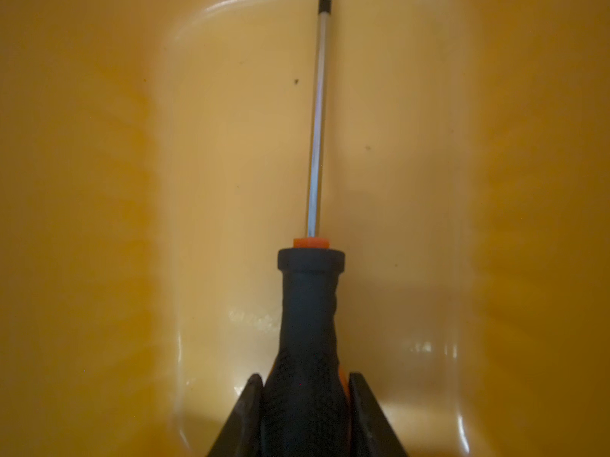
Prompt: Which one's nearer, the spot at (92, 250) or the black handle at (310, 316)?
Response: The black handle at (310, 316).

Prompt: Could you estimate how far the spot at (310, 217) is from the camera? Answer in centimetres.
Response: 10.4 centimetres.

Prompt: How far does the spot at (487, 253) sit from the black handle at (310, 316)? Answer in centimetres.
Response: 7.4 centimetres.

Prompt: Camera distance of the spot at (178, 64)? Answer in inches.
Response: 5.0 inches.

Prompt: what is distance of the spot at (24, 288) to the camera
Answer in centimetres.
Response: 8.6 centimetres.

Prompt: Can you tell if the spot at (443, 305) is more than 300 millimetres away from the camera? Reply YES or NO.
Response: NO.

